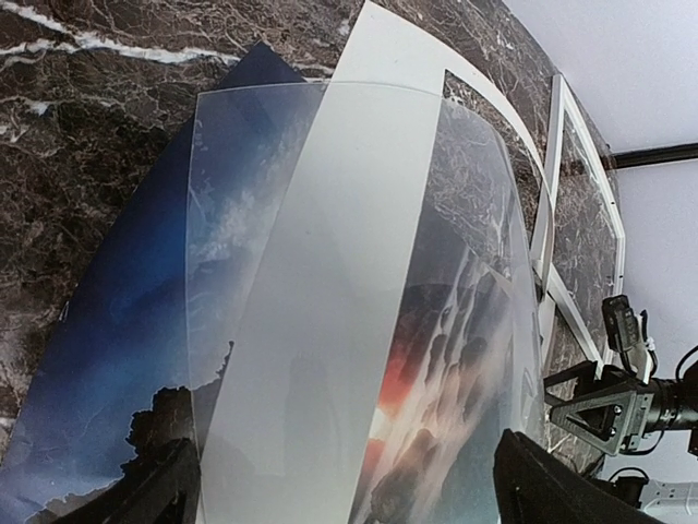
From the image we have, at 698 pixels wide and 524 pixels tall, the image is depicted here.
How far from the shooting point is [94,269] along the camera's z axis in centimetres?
13.2

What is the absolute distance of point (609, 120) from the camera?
0.625 metres

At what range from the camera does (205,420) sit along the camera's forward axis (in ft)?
0.487

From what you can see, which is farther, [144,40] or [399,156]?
[399,156]

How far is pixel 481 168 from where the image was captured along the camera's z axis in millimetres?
293

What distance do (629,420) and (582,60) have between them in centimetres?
56.3

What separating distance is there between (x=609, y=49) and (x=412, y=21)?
0.446 metres

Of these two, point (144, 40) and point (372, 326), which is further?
point (372, 326)

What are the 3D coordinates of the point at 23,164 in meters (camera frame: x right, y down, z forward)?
(-0.131, -0.041, 0.113)

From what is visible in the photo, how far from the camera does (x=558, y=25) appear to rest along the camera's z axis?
0.423m

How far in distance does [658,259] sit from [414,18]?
0.842m

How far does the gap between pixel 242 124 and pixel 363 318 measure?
0.400 ft

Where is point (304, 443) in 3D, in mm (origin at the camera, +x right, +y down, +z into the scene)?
(-18, 93, 178)

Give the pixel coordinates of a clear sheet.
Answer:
[327, 273]

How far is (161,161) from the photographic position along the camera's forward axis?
5.93 inches

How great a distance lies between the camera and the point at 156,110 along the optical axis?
14.8 centimetres

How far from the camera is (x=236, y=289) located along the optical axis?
165mm
